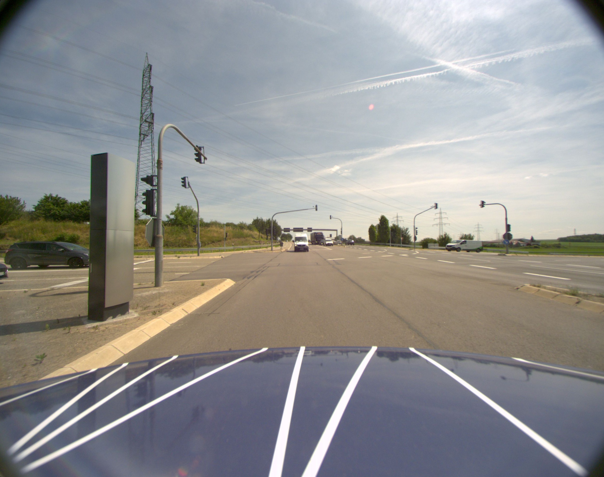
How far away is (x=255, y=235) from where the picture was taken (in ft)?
177

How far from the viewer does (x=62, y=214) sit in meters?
32.2

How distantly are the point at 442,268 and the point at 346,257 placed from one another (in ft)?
26.5

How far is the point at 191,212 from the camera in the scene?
133ft

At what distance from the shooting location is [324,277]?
9317 mm

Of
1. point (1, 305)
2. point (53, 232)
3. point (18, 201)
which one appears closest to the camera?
point (1, 305)

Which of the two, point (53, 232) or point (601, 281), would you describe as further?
point (53, 232)

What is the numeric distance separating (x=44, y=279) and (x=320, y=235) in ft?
195

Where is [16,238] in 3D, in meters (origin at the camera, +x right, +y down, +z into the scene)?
(-37.29, -0.36, 27.63)

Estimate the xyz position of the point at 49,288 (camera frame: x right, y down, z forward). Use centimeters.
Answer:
(-963, 182, 805)

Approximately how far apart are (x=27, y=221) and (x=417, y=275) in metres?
48.5

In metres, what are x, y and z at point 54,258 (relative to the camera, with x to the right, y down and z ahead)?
(-15.07, 1.09, 12.86)

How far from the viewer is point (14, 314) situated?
4677 millimetres

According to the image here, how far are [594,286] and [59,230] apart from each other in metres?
49.9

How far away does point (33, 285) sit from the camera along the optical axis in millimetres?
8795

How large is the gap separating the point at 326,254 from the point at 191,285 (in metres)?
17.2

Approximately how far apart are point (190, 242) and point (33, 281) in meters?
26.9

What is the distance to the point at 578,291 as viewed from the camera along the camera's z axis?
22.0 feet

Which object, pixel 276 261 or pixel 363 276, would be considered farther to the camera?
pixel 276 261

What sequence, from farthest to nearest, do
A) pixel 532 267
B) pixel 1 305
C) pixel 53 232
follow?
pixel 53 232
pixel 532 267
pixel 1 305

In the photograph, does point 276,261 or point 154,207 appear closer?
point 154,207

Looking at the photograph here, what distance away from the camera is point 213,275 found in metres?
10.7

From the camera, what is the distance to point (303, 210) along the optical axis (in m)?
30.8
